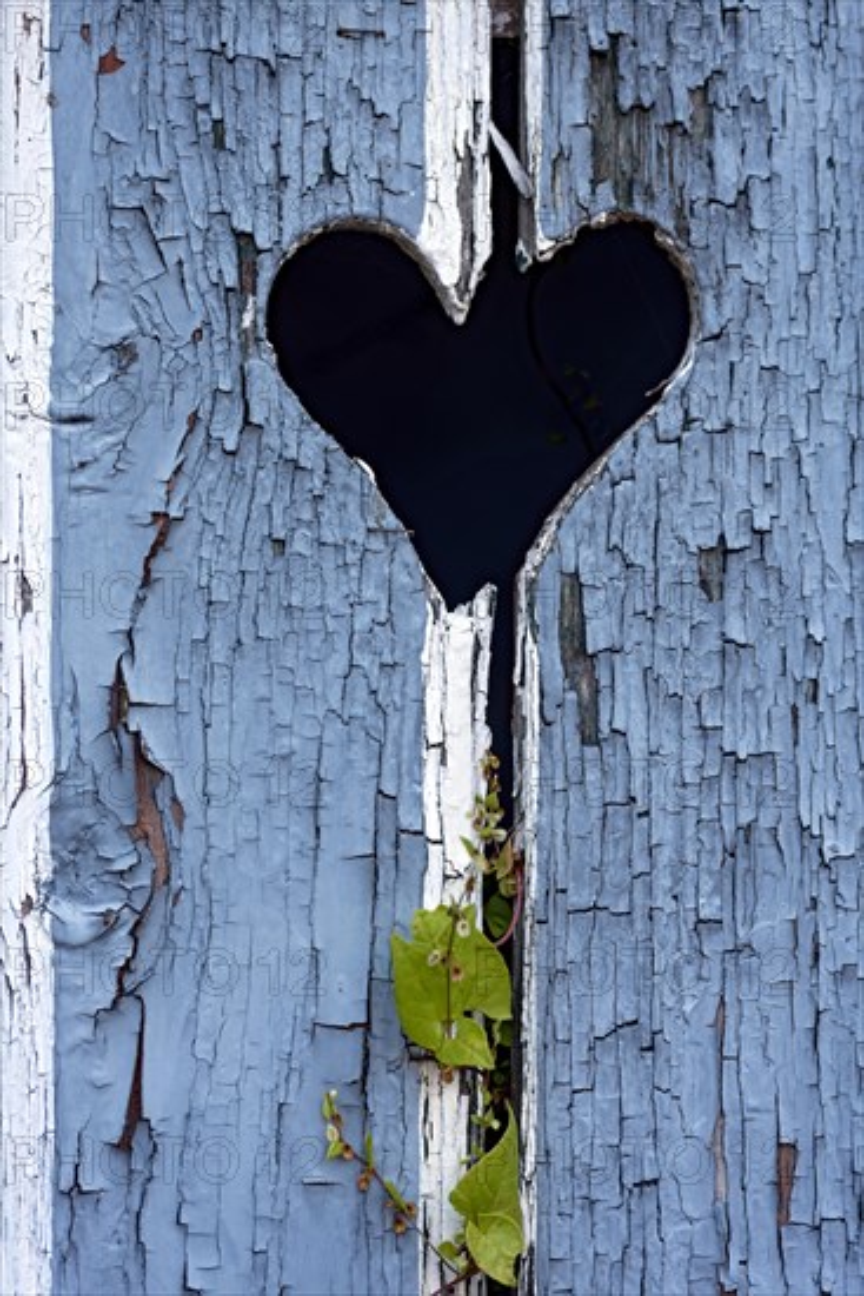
length estimate for the green vine leaf at (x=450, y=986) = 4 cm
gripper opening for the green vine leaf at (x=450, y=986) = 3 cm
the heart-shaped cutout grip opening = 10 cm
the green vine leaf at (x=450, y=986) to the heart-shaped cutout at (x=481, y=380) straight line = 15 cm
